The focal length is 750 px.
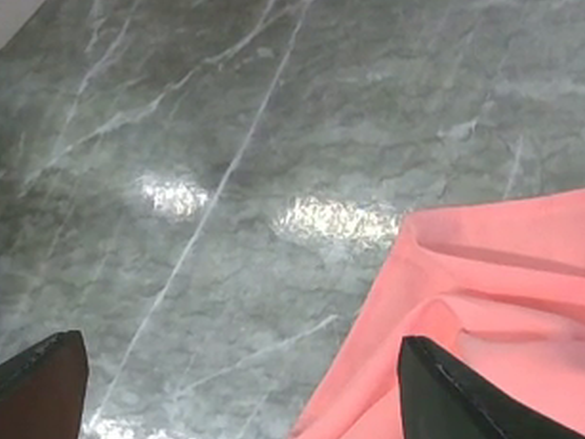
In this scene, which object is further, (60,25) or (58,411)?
(60,25)

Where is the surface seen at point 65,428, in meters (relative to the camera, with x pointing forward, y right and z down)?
(0.132, -0.041, 0.038)

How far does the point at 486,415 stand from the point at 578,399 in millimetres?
168

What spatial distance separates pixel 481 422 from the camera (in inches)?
3.77

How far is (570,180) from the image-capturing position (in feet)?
1.030

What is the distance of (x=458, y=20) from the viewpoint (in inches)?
13.42

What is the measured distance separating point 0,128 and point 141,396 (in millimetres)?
181

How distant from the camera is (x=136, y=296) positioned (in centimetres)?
38.5

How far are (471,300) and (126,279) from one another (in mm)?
181

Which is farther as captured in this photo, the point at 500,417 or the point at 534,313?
the point at 534,313

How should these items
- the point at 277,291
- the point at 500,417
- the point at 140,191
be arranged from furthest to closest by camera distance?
the point at 140,191, the point at 277,291, the point at 500,417

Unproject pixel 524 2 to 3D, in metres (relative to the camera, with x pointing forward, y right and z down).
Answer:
(0.331, 0.100, -0.093)

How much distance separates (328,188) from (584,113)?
0.114m

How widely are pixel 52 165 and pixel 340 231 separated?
0.570 feet

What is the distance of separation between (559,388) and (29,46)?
0.341 m

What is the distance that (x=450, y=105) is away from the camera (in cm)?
33.7

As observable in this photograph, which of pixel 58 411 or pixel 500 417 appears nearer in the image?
pixel 500 417

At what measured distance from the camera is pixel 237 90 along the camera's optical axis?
0.378 m

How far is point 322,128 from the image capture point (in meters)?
0.358

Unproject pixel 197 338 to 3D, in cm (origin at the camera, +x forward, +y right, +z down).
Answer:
(36.8, -4.7, 5.9)

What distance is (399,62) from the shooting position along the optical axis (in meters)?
0.349

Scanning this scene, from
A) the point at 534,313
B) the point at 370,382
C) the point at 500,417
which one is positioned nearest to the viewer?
the point at 500,417

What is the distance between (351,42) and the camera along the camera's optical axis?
1.177 ft
